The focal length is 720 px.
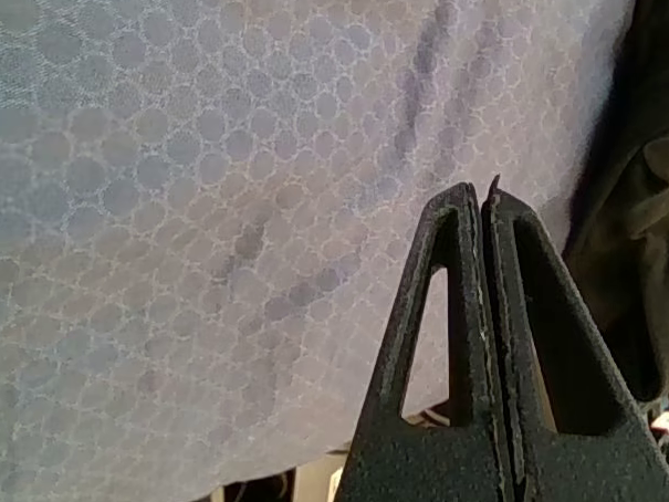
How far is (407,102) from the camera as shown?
203mm

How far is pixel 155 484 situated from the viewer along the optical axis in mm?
207

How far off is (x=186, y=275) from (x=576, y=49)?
170 mm

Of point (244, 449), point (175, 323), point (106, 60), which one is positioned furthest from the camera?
point (244, 449)

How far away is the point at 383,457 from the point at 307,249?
0.390ft

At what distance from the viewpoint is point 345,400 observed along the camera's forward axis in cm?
25.2

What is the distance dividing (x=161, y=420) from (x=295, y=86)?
0.090m

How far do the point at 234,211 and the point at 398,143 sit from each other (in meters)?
0.059

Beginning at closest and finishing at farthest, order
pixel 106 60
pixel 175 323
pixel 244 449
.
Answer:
pixel 106 60, pixel 175 323, pixel 244 449

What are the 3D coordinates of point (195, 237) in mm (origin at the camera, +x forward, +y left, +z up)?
(165, 31, 3)

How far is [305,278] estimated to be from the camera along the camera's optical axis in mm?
201

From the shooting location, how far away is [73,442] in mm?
171

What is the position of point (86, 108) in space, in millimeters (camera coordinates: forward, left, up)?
(136, 45, 26)

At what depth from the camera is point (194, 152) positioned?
0.156 metres

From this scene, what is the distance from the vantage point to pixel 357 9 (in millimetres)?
177

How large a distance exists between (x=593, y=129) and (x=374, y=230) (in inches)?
5.07

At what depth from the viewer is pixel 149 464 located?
19.8 cm

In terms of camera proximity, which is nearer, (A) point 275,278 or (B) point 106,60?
(B) point 106,60

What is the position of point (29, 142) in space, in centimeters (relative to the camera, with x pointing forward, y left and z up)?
(13.0, 5.3, 1.9)

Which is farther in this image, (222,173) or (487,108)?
(487,108)

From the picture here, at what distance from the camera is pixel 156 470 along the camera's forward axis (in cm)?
20.1
